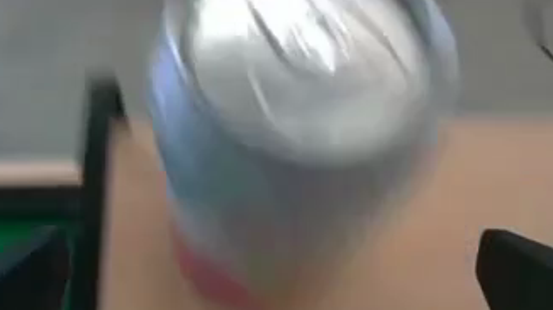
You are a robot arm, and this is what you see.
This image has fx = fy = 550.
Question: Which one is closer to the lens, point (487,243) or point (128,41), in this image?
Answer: That's point (487,243).

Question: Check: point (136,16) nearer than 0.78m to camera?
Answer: Nope

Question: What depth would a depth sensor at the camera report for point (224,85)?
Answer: Roughly 0.10m from the viewpoint.

